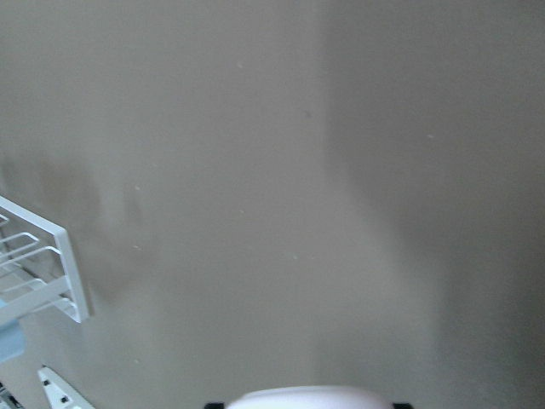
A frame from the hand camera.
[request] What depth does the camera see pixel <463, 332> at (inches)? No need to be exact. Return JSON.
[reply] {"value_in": 8}
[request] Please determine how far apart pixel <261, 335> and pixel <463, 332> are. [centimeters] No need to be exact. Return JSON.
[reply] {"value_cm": 15}
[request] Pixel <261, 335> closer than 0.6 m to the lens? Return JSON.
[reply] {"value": true}
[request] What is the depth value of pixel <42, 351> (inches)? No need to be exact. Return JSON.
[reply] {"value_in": 28}
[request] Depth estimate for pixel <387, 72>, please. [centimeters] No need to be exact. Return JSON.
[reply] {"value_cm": 18}
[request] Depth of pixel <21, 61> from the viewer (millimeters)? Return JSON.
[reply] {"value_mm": 380}
